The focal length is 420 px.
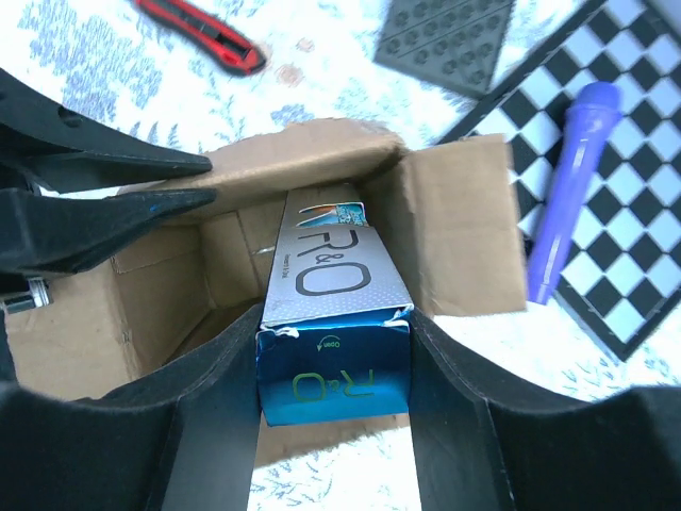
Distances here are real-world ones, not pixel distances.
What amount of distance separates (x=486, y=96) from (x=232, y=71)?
0.269 metres

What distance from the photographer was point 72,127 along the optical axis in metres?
0.156

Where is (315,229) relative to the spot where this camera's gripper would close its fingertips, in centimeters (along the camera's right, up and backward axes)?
(-1.1, 3.4, -5.4)

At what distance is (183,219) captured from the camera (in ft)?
1.120

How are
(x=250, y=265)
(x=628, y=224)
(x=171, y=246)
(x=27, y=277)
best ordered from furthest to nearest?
(x=628, y=224)
(x=250, y=265)
(x=171, y=246)
(x=27, y=277)

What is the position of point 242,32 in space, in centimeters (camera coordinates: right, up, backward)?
(-10.4, 24.0, -43.7)

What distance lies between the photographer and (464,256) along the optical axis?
0.217 metres

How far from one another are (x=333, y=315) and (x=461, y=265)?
116 mm

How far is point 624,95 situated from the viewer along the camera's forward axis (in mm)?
461

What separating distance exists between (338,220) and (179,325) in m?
0.160

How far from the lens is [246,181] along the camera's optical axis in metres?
0.224

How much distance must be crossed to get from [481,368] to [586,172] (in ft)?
1.330

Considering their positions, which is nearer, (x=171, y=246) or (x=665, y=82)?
(x=171, y=246)

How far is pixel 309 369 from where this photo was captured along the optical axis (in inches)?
4.75

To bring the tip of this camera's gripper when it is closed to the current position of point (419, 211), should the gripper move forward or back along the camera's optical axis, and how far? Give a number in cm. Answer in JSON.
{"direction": "forward", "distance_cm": 7.6}

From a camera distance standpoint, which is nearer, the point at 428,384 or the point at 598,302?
the point at 428,384

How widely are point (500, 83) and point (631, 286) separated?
0.266 meters

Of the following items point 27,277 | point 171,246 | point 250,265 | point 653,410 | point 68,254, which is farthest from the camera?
point 250,265

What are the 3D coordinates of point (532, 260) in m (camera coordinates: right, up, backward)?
(0.196, 0.000, -0.427)

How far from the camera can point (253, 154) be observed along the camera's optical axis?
0.232m

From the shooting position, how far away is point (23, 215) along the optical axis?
119 mm

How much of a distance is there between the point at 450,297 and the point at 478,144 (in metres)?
0.078

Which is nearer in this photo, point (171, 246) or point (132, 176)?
point (132, 176)

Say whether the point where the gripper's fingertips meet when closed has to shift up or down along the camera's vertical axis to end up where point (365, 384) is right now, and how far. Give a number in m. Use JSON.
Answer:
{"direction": "down", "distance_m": 0.018}

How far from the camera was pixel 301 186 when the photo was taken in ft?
0.888

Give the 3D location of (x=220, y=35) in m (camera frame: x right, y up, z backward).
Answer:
(-0.122, 0.227, -0.420)

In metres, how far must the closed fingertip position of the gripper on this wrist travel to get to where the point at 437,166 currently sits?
0.109
